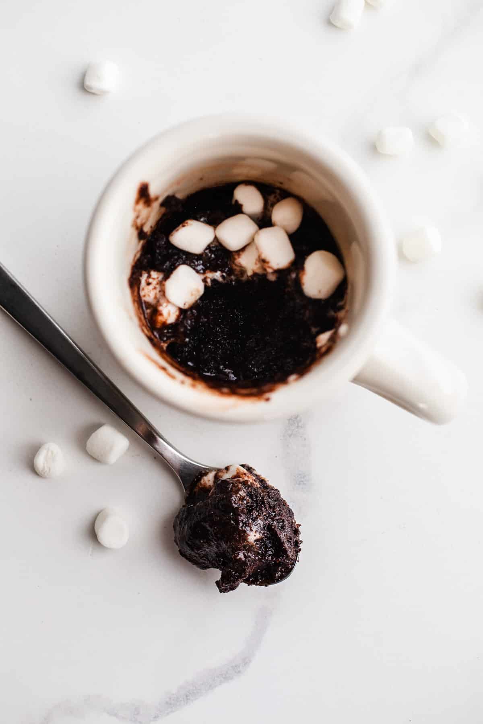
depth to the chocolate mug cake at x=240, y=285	29.4 cm
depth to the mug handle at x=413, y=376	27.1 cm
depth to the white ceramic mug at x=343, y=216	27.8 cm
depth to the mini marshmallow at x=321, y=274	28.8 cm
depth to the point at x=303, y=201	29.3 cm
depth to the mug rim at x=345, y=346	26.9 cm
